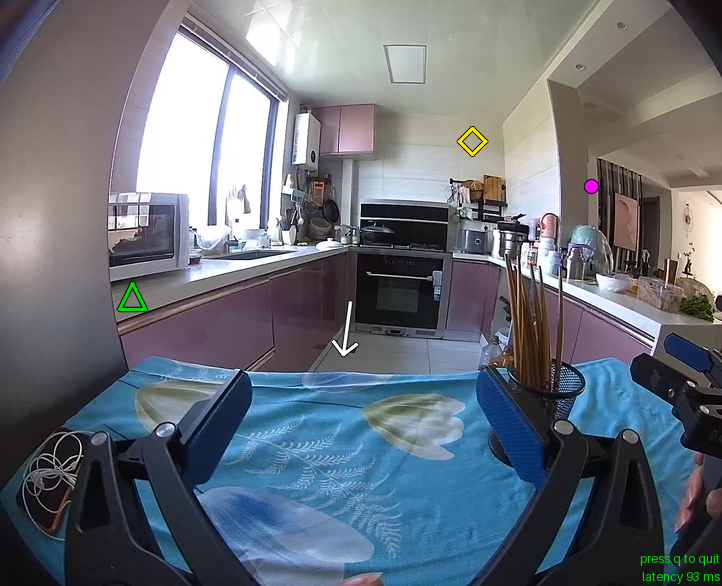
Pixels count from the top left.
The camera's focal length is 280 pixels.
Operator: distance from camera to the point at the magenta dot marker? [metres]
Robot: 1.35m
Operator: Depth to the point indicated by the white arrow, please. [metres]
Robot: 2.13m
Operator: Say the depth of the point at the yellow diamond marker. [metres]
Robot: 2.54m
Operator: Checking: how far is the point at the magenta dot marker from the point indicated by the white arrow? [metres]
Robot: 2.29m
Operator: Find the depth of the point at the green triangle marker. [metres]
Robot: 0.47m
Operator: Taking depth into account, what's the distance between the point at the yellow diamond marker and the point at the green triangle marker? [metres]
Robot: 3.15m
